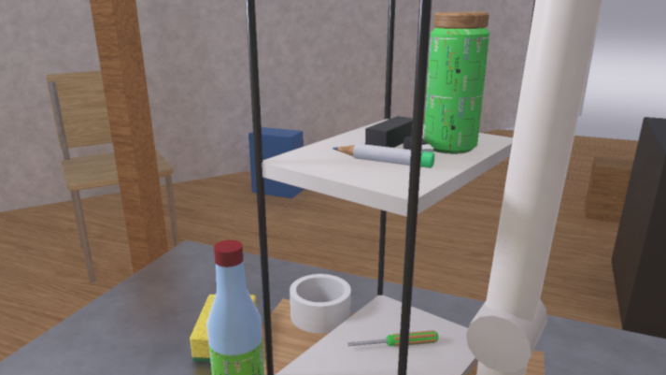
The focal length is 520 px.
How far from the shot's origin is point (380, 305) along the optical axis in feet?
2.711

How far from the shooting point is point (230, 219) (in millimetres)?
2907

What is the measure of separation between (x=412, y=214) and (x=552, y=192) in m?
0.131

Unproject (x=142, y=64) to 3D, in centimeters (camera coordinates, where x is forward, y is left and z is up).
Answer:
(190.2, 69.7, 45.0)

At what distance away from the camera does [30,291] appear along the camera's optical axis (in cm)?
217.8

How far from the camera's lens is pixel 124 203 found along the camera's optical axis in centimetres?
201.5

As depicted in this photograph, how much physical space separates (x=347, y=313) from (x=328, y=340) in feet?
0.241

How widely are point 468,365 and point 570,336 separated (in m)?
0.194

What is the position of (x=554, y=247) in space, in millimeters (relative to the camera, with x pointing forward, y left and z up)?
(2597, -1081, -294)

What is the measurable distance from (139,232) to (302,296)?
139.2cm

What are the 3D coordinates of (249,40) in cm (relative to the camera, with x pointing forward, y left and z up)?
(51.7, 8.2, 14.4)

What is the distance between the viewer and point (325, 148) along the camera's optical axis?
0.614m

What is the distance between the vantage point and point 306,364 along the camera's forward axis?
69.1cm

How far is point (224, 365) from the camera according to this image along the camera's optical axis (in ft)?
1.837

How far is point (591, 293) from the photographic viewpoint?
2.200 meters

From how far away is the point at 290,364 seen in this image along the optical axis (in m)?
0.690

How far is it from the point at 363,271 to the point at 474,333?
1.831 metres
